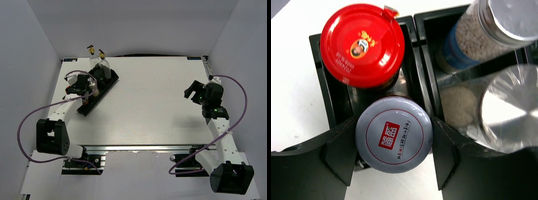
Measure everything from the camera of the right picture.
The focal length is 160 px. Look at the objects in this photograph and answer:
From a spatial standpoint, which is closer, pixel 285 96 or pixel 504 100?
pixel 504 100

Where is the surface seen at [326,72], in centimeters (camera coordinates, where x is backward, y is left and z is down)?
(-18.6, 8.5, -3.3)

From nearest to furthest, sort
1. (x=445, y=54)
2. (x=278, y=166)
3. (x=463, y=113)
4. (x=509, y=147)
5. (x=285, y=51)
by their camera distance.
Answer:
(x=278, y=166) → (x=509, y=147) → (x=463, y=113) → (x=445, y=54) → (x=285, y=51)

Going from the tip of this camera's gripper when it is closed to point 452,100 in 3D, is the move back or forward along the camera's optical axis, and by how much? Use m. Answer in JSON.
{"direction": "forward", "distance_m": 0.052}

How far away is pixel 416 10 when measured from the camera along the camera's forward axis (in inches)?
10.42

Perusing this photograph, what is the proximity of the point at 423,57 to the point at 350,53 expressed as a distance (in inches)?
3.55

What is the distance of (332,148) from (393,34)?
9.1cm

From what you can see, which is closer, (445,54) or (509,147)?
(509,147)

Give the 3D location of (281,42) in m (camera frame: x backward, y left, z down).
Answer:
(-0.255, 0.189, -0.093)

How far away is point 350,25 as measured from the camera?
0.400ft

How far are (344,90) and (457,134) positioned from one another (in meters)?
0.185

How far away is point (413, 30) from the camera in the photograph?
18.4 centimetres

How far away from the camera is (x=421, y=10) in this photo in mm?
265

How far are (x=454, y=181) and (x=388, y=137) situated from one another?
0.059 metres

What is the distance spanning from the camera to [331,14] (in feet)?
0.848

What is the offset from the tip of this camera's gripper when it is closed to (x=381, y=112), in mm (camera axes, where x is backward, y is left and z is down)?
(28, 10, -9)

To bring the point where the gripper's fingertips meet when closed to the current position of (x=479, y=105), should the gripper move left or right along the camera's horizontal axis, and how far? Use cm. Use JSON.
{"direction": "right", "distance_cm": 6.0}

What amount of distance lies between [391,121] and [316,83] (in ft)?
0.626

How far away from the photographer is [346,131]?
0.109m

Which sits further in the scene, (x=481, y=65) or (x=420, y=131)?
(x=481, y=65)

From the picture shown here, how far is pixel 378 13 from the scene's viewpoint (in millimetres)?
123

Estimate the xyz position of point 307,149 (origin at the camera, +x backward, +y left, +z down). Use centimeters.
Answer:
(-7.3, 4.2, 2.1)

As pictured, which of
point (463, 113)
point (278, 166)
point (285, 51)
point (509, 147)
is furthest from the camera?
point (285, 51)

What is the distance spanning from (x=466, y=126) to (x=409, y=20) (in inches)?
5.15

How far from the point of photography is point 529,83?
10.9 cm

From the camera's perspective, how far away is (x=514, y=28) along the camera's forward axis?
0.383ft

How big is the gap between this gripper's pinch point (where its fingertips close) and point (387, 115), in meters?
0.029
